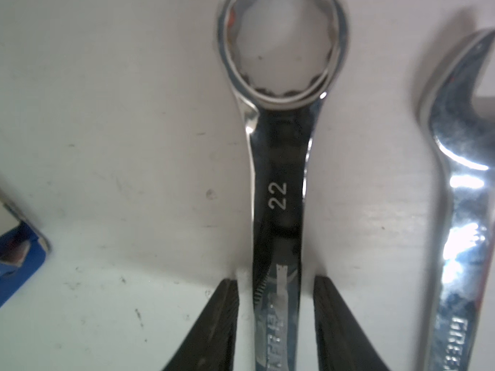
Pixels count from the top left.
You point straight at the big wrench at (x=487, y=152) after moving 5.9 cm to the right and 5.7 cm up.
